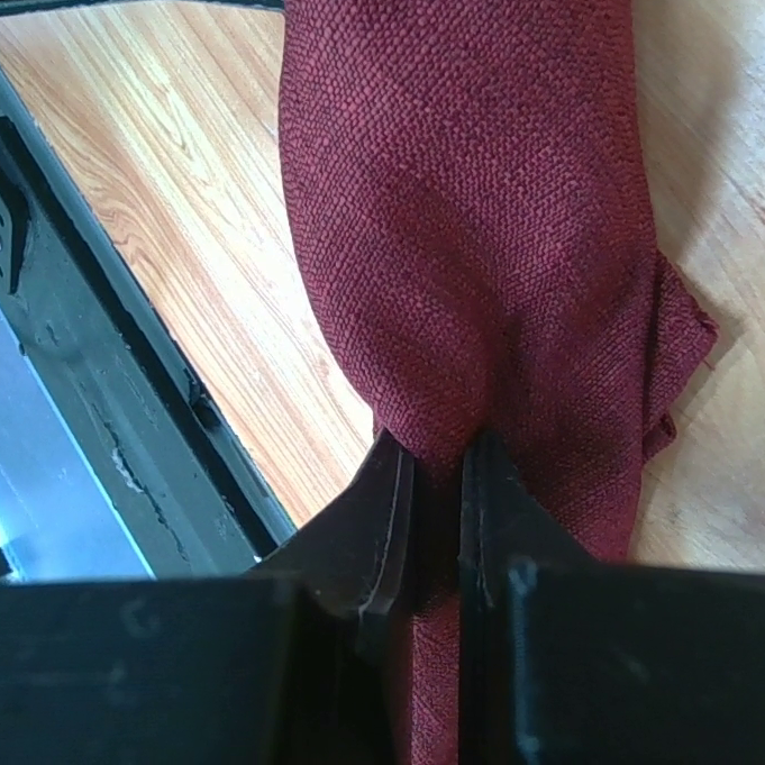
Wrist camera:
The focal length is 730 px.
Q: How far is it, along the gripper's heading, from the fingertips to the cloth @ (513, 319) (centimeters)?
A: 0.5 cm or so.
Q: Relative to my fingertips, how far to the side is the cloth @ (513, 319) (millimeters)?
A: That's 14 mm to the right.
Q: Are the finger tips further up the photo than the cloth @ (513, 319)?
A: No.
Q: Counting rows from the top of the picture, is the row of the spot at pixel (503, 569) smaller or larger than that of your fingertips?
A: The row number is larger for the spot at pixel (503, 569).
